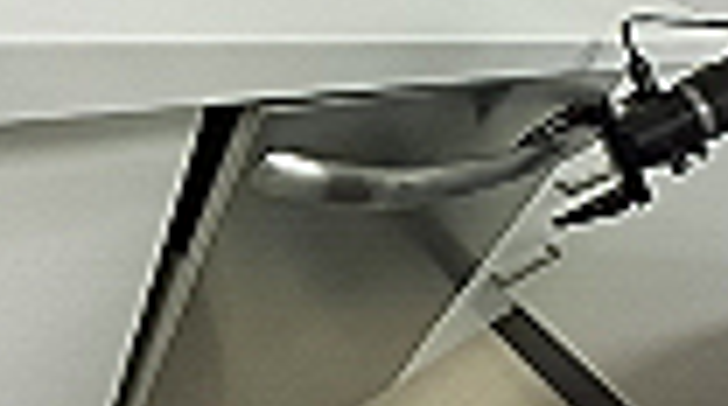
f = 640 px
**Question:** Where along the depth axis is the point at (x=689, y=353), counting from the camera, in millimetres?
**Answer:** 1271 millimetres

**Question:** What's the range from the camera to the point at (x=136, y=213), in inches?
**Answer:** 15.9 inches

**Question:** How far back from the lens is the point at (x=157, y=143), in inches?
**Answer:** 14.8 inches

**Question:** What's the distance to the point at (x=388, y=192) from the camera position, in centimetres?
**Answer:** 45.4 centimetres

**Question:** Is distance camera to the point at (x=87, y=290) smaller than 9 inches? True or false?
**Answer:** False

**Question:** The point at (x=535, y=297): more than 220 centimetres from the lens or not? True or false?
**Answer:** False

